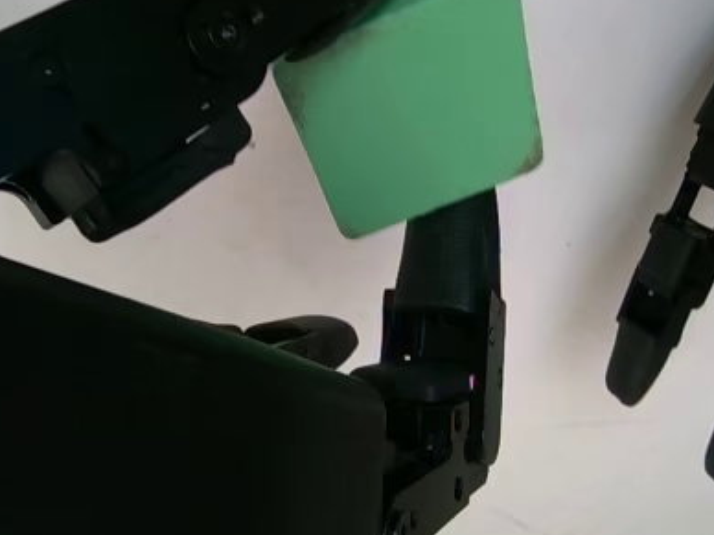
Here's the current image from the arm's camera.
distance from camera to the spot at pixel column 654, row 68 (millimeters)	318
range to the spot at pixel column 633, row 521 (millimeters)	597
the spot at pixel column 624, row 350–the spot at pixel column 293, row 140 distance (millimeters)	170
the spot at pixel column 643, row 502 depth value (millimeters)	580
